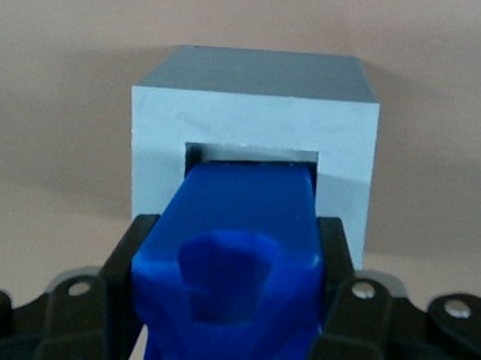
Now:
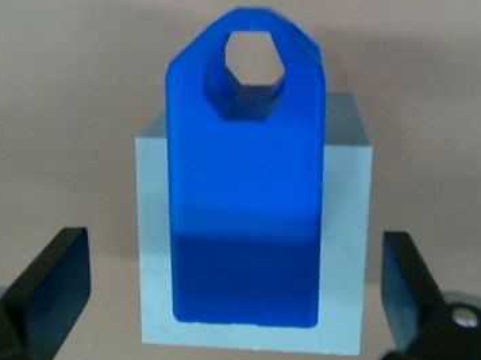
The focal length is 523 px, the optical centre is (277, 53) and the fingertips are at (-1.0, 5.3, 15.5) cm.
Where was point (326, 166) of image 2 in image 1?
[329, 122]
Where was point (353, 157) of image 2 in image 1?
[358, 113]
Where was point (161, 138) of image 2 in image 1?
[158, 88]
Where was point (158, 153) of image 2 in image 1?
[155, 103]
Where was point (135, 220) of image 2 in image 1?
[129, 173]
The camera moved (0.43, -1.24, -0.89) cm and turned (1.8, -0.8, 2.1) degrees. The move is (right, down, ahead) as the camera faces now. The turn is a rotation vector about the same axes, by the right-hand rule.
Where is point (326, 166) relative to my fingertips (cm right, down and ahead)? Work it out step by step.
In image 1: (329, 122)
Lens distortion: small
Without the rotation = (329, 122) rotated by (-1.8, 0.8, -2.1) degrees = (339, 137)
Shift in y = 137 - 166 = -29 px
Pixels from centre = 137 - 53 = 84 px
Depth = (focal length * move down - pixels from centre * move ahead) / shift = (523 * (-1.24) - 84 * (-0.89)) / (-29) = (-648.52 - (-74.76)) / (-29) = -573.76 / (-29) = 19.8 cm
Right of the camera = (x - centre x) * depth / focal length = (326 - 277) * 19.8 / 523 = 1.9 cm
Down from the camera = (y - centre y) * depth / focal length = (166 - 53) * 19.8 / 523 = 4.3 cm
From the fingertips = (right, down, depth) - fingertips = (1.9, 4.3, 19.8) - (-1.0, 5.3, 15.5) = (2.9, -1.0, 4.3) cm
Between the fingers? no
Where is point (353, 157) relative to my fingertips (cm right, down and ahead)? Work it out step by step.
In image 1: (358, 113)
Lens distortion: small
Without the rotation = (358, 113) rotated by (-1.8, 0.8, -2.1) degrees = (368, 127)
Shift in y = 127 - 157 = -30 px
Pixels from centre = 127 - 53 = 74 px
Depth = (focal length * move down - pixels from centre * move ahead) / shift = (523 * (-1.24) - 74 * (-0.89)) / (-30) = (-648.52 - (-65.86)) / (-30) = -582.66 / (-30) = 19.4 cm
Right of the camera = (x - centre x) * depth / focal length = (353 - 277) * 19.4 / 523 = 2.8 cm
Down from the camera = (y - centre y) * depth / focal length = (157 - 53) * 19.4 / 523 = 3.9 cm
From the fingertips = (right, down, depth) - fingertips = (2.8, 3.9, 19.4) - (-1.0, 5.3, 15.5) = (3.8, -1.4, 3.9) cm
Between the fingers? no
